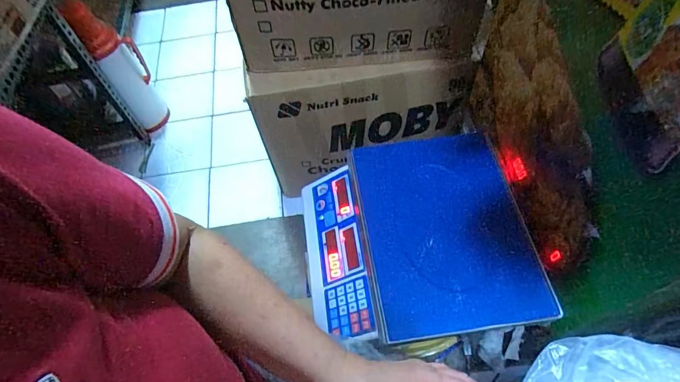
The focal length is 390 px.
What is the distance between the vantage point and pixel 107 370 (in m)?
0.199

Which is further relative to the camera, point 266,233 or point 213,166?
point 213,166

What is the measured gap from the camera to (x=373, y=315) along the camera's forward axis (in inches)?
19.88

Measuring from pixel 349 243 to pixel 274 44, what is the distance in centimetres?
39.7

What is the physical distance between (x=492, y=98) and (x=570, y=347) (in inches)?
17.36

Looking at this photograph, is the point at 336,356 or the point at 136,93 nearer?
the point at 336,356

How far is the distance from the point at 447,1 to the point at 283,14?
0.915 feet

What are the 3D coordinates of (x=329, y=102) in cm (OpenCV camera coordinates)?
(-2.0, -17.3, 77.1)

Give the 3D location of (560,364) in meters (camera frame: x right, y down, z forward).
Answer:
(0.216, 0.171, 0.369)

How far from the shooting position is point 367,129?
33.38 inches

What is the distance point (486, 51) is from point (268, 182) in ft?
2.269

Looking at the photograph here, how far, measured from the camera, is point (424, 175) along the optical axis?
1.917ft

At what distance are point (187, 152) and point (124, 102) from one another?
8.11 inches

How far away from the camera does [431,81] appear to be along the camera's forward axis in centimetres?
78.0

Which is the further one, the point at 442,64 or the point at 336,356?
the point at 442,64

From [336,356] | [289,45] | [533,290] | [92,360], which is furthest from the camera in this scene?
[289,45]

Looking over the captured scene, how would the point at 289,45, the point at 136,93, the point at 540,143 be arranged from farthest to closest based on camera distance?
1. the point at 136,93
2. the point at 289,45
3. the point at 540,143

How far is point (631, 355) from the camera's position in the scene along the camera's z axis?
335 millimetres

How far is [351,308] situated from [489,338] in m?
0.213

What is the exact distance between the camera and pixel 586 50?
0.419 meters

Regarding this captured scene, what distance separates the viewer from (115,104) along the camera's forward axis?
1.065 m

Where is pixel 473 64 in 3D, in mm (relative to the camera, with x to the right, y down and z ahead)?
(261, -246, 762)

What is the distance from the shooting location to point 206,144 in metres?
1.170
